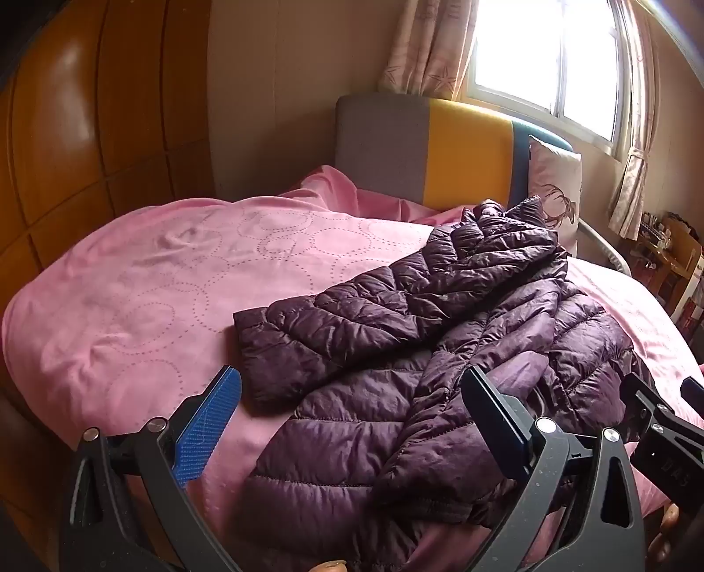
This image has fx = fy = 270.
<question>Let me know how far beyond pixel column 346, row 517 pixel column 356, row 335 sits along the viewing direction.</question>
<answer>Looks like 12.0 cm.</answer>
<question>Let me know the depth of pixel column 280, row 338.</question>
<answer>It's 24.4 cm away.</answer>
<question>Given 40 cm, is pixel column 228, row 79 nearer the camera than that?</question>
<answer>no</answer>
